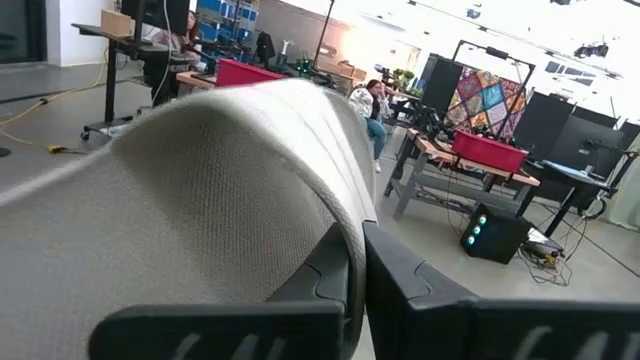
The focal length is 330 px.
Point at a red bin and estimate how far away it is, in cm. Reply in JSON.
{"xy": [488, 150], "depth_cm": 250.6}
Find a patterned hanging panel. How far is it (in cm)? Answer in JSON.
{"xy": [483, 95], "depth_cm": 308.0}
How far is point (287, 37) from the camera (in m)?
4.652
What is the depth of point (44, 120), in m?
3.027
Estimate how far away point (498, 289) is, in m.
2.766
